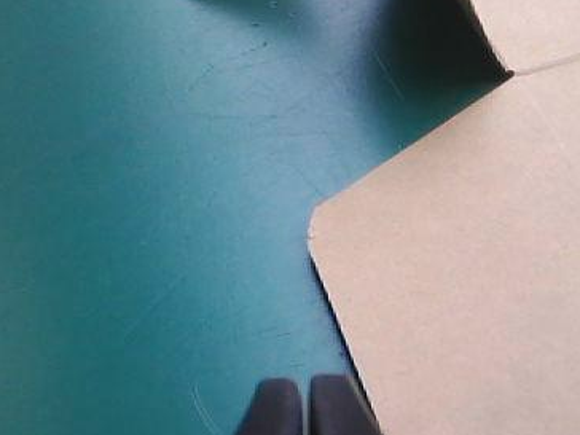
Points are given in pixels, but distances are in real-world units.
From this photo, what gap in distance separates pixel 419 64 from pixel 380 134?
0.126 ft

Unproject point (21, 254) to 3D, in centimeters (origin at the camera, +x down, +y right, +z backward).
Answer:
(1.3, -9.2, -27.3)

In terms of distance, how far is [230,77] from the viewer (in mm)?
311

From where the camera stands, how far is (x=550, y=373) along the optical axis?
24.6 centimetres

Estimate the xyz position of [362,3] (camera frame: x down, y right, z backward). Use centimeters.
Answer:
(-8.9, 3.0, -32.9)

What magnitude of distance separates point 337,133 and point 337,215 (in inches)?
1.42

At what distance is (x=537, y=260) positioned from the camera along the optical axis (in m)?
0.267

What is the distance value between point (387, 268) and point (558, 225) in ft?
0.203

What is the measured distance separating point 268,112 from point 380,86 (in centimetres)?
4.5

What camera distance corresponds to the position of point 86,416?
0.799 ft

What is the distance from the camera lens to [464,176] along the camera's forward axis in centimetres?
28.4

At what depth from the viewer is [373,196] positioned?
28.1cm

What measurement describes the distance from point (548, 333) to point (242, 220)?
10.9cm

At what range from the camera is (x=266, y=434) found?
9.6cm

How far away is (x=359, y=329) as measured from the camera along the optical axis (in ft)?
0.838

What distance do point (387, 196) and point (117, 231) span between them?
9.7 cm

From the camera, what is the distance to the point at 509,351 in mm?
250

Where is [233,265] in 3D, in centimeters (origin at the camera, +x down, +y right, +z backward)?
(1.6, -1.9, -26.8)
